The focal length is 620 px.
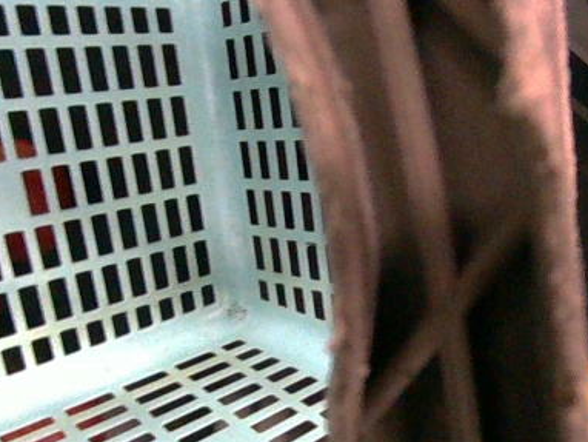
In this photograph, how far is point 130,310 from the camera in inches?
13.15

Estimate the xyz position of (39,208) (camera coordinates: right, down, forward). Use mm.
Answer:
(-121, -5, 309)

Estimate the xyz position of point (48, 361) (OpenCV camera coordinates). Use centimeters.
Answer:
(-12.1, 7.0, 31.3)

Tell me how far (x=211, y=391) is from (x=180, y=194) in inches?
4.26

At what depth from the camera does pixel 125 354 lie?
33.1 centimetres

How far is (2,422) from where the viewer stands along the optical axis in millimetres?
301

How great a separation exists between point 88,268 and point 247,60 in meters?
0.135

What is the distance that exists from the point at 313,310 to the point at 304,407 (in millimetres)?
60

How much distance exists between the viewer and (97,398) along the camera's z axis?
0.318 meters

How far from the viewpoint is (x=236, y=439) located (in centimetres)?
27.5

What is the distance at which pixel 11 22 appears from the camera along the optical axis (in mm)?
295

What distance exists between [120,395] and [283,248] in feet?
0.371

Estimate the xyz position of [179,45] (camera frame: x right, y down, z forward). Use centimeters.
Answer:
(-5.9, -9.1, 33.6)

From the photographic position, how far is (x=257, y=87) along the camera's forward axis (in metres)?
0.330

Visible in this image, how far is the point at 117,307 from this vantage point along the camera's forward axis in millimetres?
331

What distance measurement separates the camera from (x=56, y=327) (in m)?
0.316

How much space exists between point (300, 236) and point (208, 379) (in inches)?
3.51

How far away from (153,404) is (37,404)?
5.6cm
